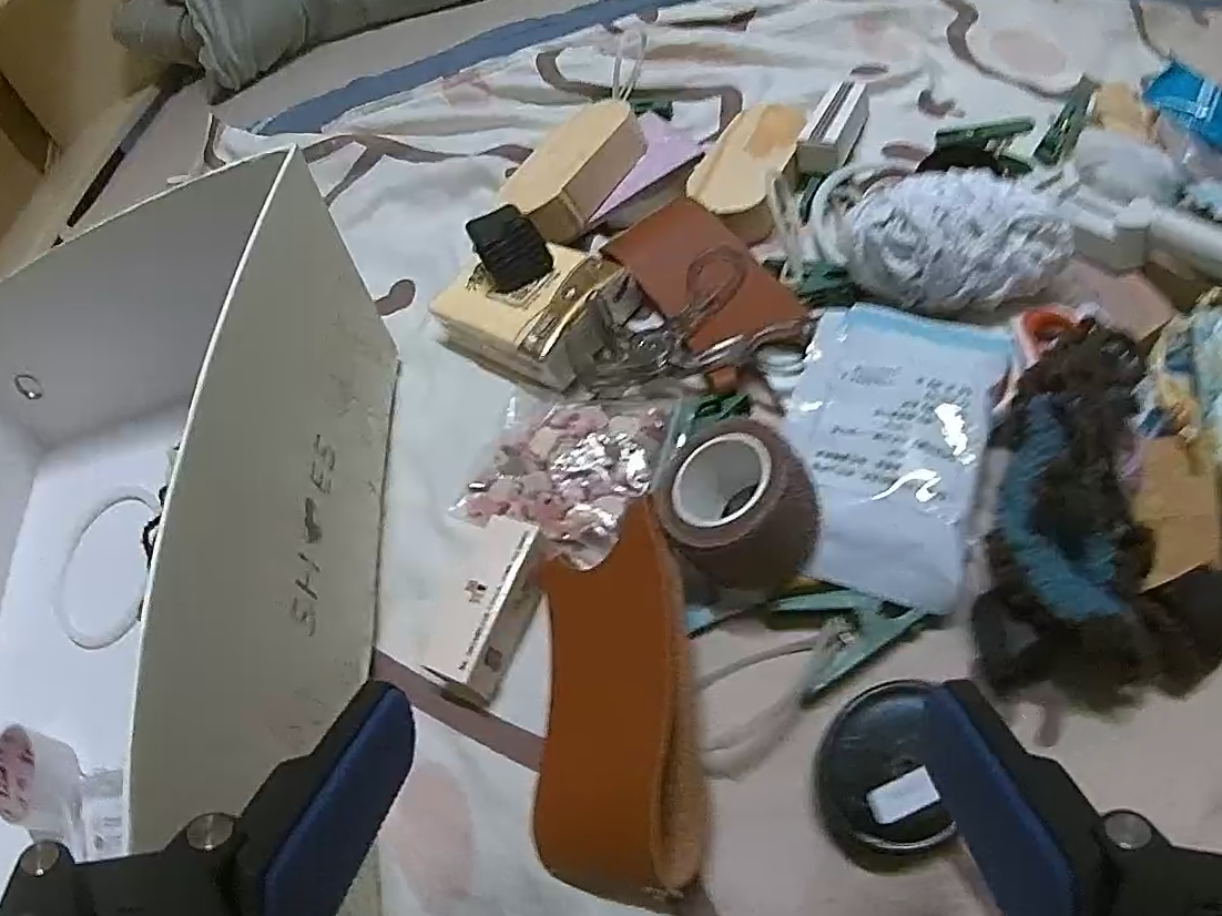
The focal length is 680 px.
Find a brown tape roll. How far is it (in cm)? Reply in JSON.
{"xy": [737, 500], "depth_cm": 17.9}
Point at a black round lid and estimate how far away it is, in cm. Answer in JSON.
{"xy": [879, 806], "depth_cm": 15.5}
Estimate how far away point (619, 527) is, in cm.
21.0
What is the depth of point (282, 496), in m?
0.165
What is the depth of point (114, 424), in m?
0.276
